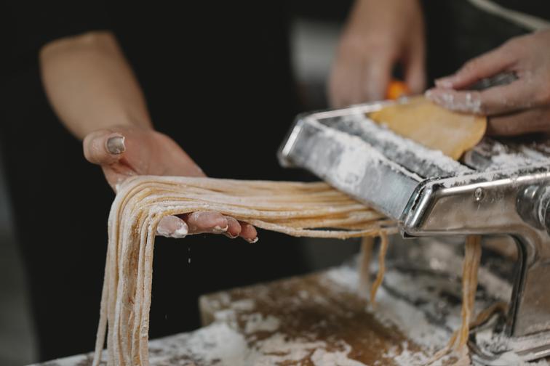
Input: Report the depth value at the dough at (433, 125). Answer in metres.
Output: Approximately 1.02 metres.
Input: Report the depth value at the surface at (248, 3). Answer in metres.
Output: Approximately 1.37 metres.
Input: Report the depth value at the surface at (282, 79). Answer in metres.
Output: Approximately 1.44 metres.
